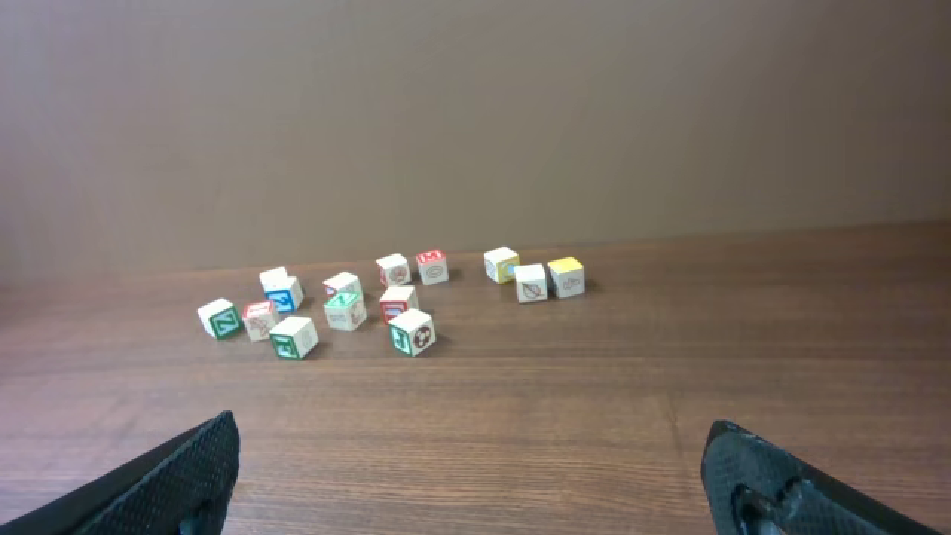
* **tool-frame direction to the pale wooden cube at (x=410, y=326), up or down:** down
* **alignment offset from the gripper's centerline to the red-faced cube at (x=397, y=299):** 7.7 cm to the left; 16.3 cm down
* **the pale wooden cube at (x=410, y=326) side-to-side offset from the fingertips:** 5.7 cm to the left
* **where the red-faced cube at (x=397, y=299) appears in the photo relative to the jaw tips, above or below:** above
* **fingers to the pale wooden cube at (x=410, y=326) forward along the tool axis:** 30.8 cm
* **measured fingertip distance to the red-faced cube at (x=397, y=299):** 40.2 cm
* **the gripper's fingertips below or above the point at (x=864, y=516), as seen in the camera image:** above
